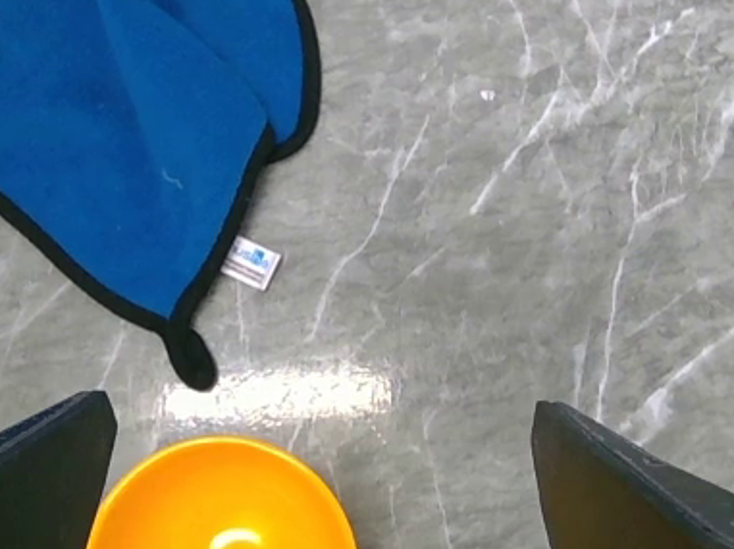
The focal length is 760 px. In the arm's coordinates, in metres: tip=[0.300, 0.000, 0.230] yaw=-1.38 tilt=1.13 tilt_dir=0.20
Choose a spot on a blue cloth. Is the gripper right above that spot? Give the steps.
Blue cloth: pixel (83, 70)
Where the gripper would land: (350, 472)
Offset right in the picture ≈ -0.144 m
Offset up in the picture ≈ 0.208 m
Picture right, in the arm's axes = (cos(yaw), sin(yaw)) = (cos(-1.38), sin(-1.38)) = (0.190, -0.982)
Picture up, in the arm's axes = (-sin(yaw), cos(yaw)) = (0.982, 0.190)
Move = offset right · picture right + offset up · picture up = -0.144 · (0.190, -0.982) + 0.208 · (0.982, 0.190) = (0.177, 0.181) m
New position = tip + move = (0.300, 0.000) + (0.177, 0.181) = (0.477, 0.181) m
Length of the move = √(0.177² + 0.181²) = 0.253 m
Lined up (within 0.02 m)? 0.253 ≥ 0.02, so no
